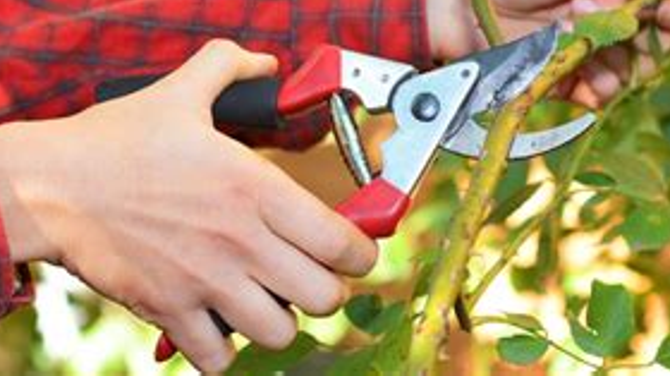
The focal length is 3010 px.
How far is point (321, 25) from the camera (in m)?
1.45
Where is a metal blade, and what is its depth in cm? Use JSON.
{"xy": [520, 142], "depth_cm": 123.3}
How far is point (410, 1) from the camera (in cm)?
142.8
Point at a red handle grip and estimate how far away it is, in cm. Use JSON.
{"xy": [362, 214], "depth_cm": 116.7}
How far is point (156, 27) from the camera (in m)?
1.46
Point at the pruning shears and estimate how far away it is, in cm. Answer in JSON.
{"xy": [398, 96], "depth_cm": 122.7}
